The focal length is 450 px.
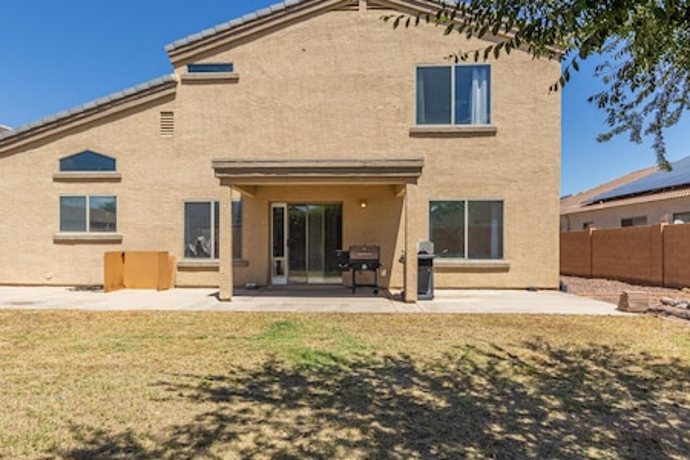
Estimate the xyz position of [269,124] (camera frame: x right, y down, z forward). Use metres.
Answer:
(-2.38, -3.23, 14.21)

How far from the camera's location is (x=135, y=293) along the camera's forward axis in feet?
40.9

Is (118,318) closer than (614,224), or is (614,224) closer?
(118,318)

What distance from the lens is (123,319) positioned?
28.5 feet

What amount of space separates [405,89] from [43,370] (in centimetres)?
1191

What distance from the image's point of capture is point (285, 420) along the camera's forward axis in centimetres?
404

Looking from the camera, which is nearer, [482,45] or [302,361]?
[302,361]

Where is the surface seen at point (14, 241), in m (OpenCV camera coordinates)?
(-10.48, 0.37, 13.95)

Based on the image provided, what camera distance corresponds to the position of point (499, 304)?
10.9m

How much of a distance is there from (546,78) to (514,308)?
756 centimetres

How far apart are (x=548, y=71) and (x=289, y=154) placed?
8.05 m

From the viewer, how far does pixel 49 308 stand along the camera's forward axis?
974 centimetres

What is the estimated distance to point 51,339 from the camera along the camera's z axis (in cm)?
702

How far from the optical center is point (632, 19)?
5.10 metres

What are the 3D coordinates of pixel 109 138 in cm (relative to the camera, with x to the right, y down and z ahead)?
(-739, -284, 1411)

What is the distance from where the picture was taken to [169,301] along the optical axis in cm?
1108

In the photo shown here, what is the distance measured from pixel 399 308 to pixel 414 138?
6.04 m

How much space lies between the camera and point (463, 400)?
15.3 feet

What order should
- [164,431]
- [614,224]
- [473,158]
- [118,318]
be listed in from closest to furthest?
[164,431], [118,318], [473,158], [614,224]

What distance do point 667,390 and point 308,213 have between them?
10.5 meters

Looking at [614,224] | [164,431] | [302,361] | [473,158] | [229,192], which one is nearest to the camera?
[164,431]

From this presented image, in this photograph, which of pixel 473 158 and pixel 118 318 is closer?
pixel 118 318

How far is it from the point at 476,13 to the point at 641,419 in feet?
13.8
